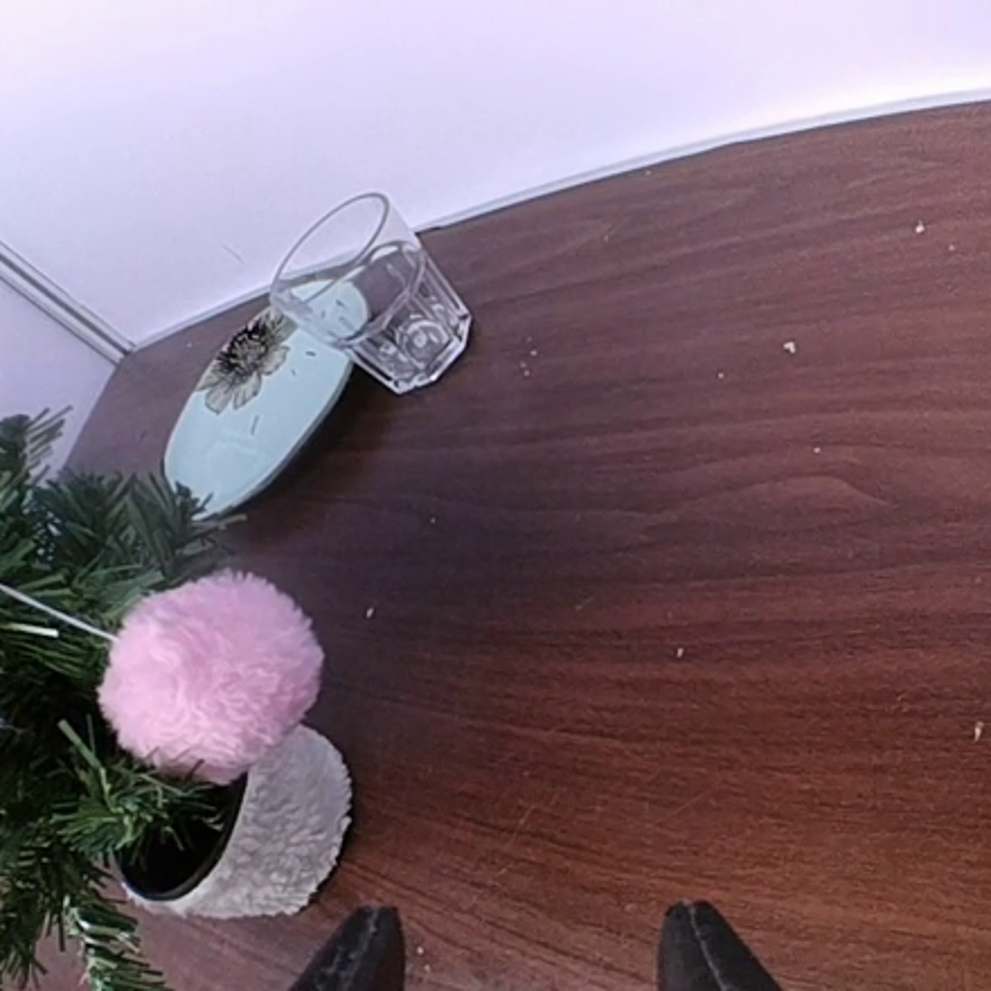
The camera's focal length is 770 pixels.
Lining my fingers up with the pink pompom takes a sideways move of 73 millimetres to the left.
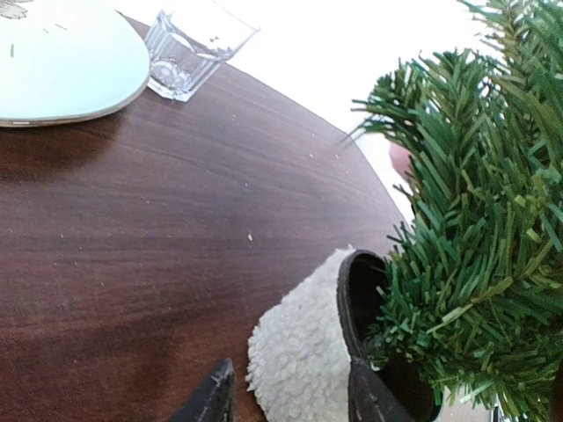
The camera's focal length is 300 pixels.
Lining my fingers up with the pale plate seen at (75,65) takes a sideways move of 144 millimetres to the left.
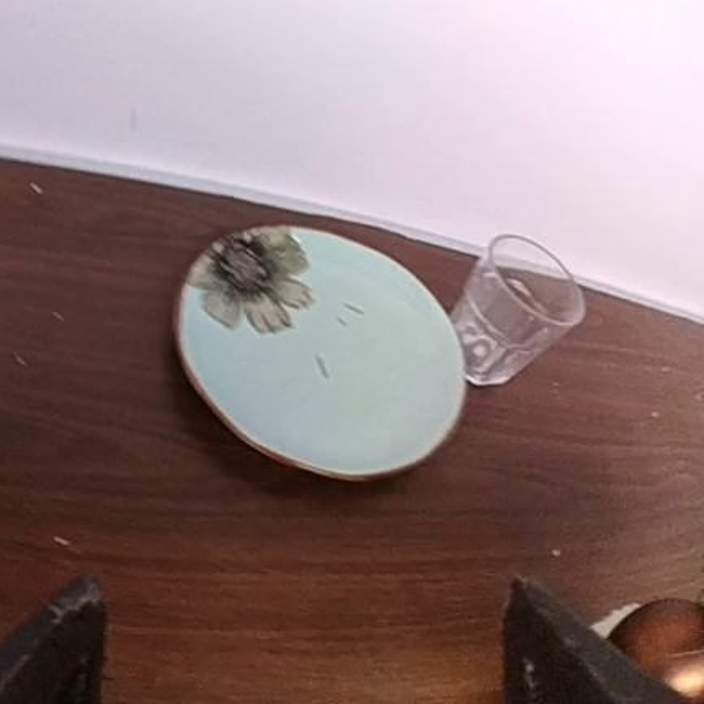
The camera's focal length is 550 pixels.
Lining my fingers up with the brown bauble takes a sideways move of 123 millimetres to the right.
